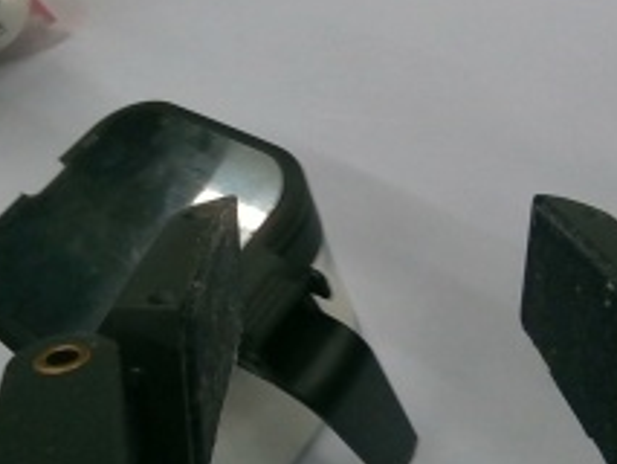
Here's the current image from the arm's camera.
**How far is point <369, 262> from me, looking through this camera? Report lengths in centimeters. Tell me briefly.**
Point <369, 262> appears at a camera distance of 23.3 centimeters.

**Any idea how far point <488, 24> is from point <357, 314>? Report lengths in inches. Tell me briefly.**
The 3D distance between point <488, 24> and point <357, 314> comes to 6.3 inches.

